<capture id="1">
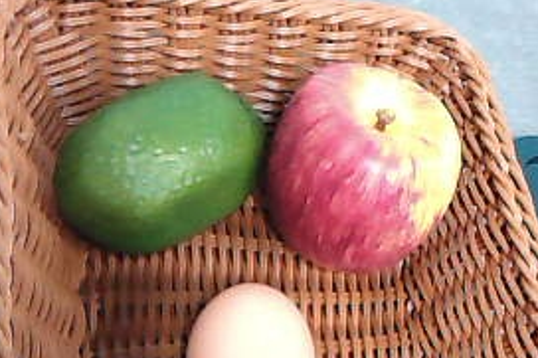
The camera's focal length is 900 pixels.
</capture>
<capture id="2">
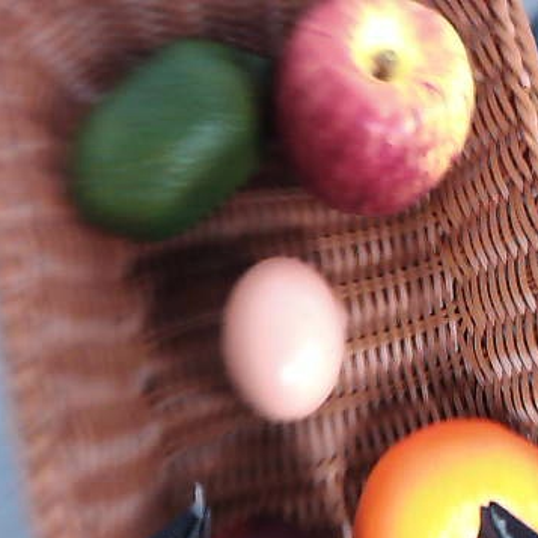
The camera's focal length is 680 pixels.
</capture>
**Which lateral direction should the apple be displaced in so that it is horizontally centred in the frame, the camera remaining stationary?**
left

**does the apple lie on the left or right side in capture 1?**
right

